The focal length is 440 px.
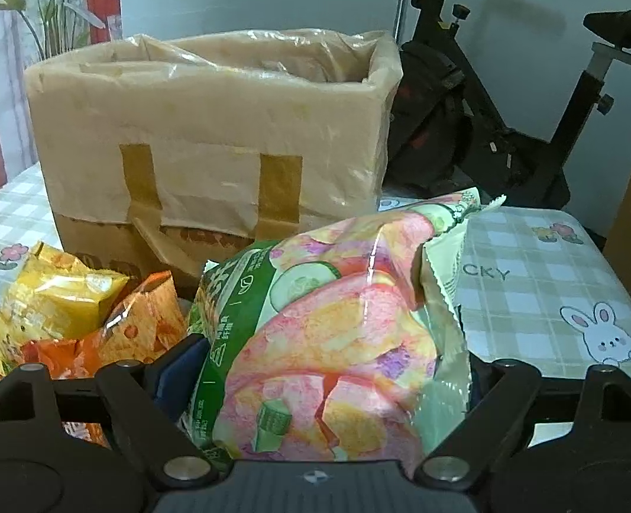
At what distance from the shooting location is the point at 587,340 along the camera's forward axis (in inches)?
14.34

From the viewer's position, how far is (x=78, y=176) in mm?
324

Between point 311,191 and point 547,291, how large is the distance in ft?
0.98

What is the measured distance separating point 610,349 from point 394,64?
32.8 cm

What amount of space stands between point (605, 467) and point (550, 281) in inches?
17.70

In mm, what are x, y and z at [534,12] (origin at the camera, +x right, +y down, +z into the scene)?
(713, -779, 1143)

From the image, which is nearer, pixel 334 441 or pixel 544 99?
pixel 334 441

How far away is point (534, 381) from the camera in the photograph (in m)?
0.08

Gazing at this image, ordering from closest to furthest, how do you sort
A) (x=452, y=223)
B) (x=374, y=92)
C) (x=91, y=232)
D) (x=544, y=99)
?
(x=452, y=223) → (x=374, y=92) → (x=91, y=232) → (x=544, y=99)

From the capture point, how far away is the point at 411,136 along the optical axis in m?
1.44

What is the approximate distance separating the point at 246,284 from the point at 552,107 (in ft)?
4.74

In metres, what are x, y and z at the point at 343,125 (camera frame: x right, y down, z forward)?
(0.017, -0.079, 0.259)

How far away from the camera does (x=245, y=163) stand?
0.935ft

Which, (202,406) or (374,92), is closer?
(202,406)

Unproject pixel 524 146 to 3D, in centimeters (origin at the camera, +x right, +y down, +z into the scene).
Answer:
(59.2, -30.4, 112.1)

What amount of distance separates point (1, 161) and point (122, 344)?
2.022 feet

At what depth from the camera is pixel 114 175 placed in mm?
313

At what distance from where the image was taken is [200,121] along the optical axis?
0.889ft

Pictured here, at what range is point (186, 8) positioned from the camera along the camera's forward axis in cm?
113.1

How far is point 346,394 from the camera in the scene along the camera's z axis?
0.09 meters

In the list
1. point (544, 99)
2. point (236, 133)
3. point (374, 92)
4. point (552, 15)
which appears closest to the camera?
point (374, 92)

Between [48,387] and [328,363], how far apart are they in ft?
0.20

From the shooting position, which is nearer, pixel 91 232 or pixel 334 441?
pixel 334 441
